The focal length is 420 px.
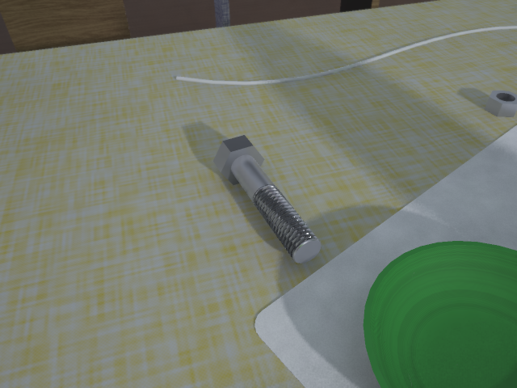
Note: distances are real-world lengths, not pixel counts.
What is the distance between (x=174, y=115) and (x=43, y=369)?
252 millimetres

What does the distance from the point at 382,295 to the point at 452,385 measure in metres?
0.051

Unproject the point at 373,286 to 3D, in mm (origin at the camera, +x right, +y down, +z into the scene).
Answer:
(59, 47, 213)

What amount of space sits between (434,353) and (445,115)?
0.825 ft

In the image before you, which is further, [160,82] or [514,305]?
[160,82]

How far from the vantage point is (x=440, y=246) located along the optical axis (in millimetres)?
232

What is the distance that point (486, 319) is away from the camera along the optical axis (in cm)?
22.3

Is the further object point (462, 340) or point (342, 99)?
point (342, 99)

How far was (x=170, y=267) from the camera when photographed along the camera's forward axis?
0.260 metres

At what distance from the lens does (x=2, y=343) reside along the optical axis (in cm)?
22.3

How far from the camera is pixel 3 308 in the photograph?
24.0 cm

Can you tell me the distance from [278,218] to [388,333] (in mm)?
91

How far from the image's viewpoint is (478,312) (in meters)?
0.227

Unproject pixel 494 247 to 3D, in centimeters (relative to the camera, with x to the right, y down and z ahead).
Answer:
(13.1, 3.0, 23.0)

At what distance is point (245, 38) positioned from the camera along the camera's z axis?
1.783ft

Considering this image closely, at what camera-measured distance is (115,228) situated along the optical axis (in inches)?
11.30

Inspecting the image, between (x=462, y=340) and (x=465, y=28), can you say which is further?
(x=465, y=28)

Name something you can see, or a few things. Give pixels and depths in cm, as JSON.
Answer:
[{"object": "nut", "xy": [502, 103], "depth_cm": 37.8}]
